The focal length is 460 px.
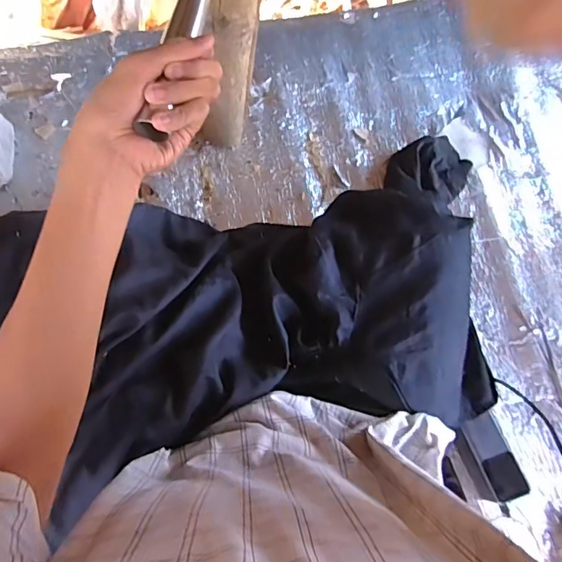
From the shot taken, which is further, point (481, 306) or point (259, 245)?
point (481, 306)

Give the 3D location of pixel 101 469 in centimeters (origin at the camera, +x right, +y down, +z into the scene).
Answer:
(-19.7, 20.1, 51.0)

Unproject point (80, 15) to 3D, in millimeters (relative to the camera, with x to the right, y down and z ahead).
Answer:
(-627, -834, 1283)

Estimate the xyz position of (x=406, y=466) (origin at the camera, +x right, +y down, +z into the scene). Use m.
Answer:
(0.112, 0.167, 0.479)

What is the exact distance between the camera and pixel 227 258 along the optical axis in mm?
669

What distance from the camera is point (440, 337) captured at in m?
0.65

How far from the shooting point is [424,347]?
63.1cm

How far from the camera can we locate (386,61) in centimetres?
88.8

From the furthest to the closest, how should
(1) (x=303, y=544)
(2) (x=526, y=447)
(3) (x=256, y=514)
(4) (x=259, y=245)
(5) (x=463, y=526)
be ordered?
1. (2) (x=526, y=447)
2. (4) (x=259, y=245)
3. (5) (x=463, y=526)
4. (3) (x=256, y=514)
5. (1) (x=303, y=544)

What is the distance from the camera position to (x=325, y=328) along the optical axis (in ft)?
2.08

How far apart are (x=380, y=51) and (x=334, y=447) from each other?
735 millimetres

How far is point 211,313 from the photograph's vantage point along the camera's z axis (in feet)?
1.96

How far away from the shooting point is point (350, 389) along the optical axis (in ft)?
2.00

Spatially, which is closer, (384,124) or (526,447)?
(526,447)

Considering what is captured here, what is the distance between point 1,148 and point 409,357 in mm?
690

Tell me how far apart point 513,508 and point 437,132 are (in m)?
0.60

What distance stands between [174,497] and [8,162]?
2.043 ft

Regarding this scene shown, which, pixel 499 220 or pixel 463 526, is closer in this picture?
pixel 463 526

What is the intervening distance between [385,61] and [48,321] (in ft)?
2.65

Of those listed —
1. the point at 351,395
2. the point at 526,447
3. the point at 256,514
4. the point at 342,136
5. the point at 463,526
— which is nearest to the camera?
the point at 256,514

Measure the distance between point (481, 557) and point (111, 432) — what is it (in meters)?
0.36

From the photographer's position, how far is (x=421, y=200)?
70.0 cm

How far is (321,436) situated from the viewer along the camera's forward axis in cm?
55.7
